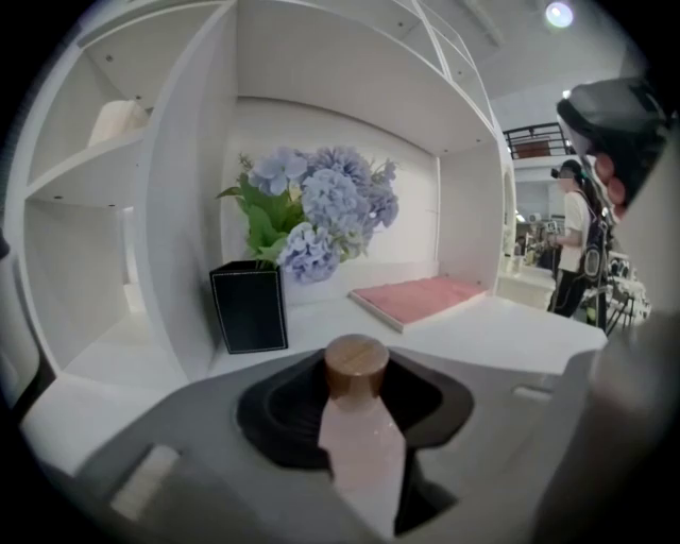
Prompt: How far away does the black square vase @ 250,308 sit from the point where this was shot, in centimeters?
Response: 18.8

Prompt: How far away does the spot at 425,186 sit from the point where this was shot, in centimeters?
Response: 52.3

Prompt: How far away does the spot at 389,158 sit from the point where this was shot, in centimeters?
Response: 43.6

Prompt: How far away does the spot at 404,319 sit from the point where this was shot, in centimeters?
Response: 29.6

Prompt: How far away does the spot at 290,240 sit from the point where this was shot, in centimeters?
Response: 10.0

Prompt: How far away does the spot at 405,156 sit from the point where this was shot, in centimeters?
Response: 46.0

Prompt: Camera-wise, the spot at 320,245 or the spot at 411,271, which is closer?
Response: spot at 320,245

